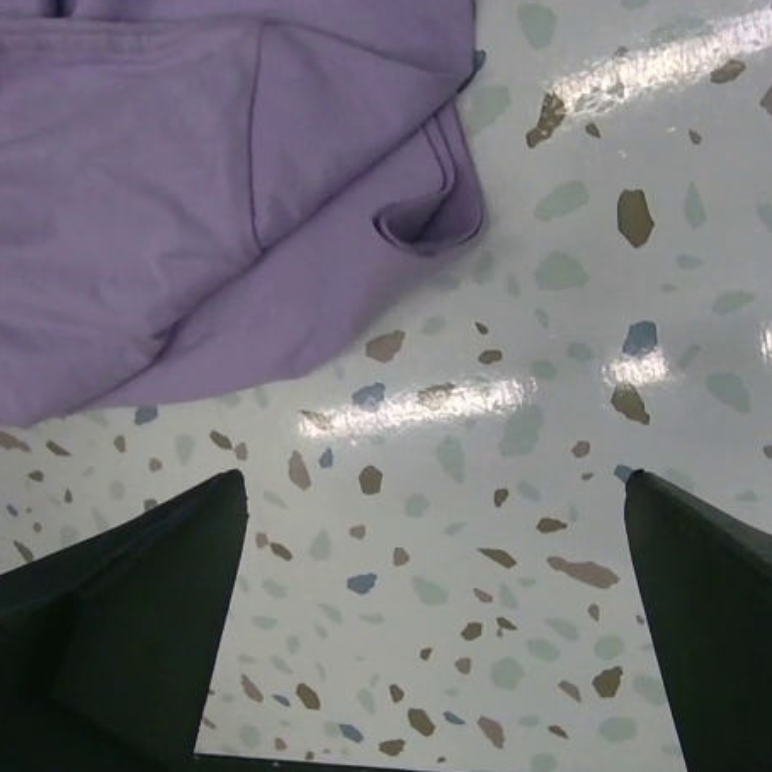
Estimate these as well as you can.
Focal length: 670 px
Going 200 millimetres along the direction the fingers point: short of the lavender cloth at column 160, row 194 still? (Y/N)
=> N
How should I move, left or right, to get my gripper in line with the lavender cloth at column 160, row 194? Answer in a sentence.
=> Measured against the claw, the lavender cloth at column 160, row 194 lies left.
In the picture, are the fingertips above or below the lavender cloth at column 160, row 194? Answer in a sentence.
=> The fingertips appear below the lavender cloth at column 160, row 194 in the picture.
